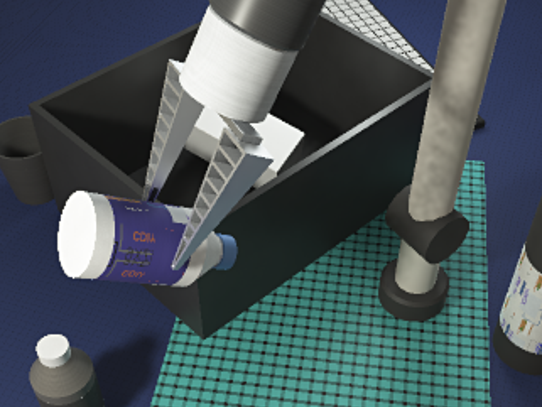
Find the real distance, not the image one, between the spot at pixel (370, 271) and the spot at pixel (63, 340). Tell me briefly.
Estimated: 41.0 centimeters.

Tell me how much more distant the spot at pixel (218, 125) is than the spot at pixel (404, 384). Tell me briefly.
19.4 centimeters more distance.

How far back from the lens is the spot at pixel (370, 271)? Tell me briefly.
Somewhere near 100.3 centimeters.

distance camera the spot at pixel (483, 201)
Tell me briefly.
109.7 centimeters, roughly.

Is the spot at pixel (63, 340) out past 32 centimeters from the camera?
yes

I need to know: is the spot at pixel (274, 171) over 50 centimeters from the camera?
yes

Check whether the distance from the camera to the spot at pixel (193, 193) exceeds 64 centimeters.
yes

